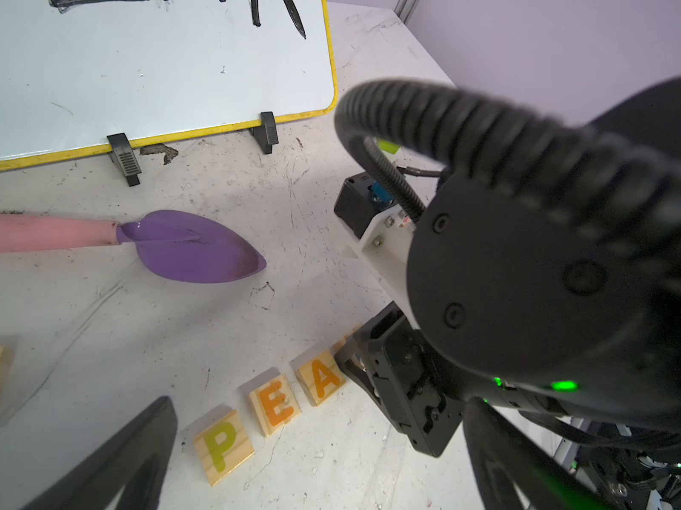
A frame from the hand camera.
Input: What depth does the camera see point (251, 304) at in cm? Just the number.
Output: 24.3
Input: What depth does the camera see the trowel near (187, 247) at in cm? Just the number.
Output: 21.4
Input: What depth does the camera see point (270, 360) at in cm? Just the number.
Output: 23.1
